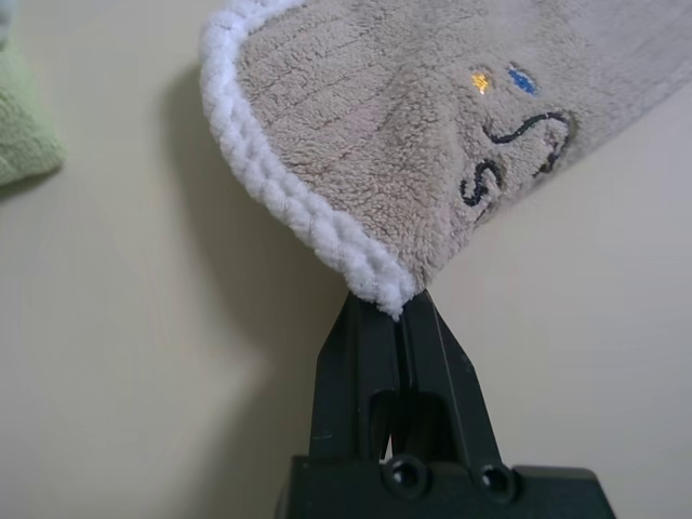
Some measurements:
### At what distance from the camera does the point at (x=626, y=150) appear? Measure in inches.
About 6.1 in from the camera.

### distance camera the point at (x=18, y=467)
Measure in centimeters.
The point at (x=18, y=467) sits about 10.7 cm away.

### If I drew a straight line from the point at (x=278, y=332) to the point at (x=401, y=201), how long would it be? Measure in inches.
They're about 2.0 in apart.

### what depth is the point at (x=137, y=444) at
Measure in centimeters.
Its depth is about 11.1 cm.

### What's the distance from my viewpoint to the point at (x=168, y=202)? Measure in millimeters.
The depth is 134 mm.

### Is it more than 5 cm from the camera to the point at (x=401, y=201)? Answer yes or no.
yes

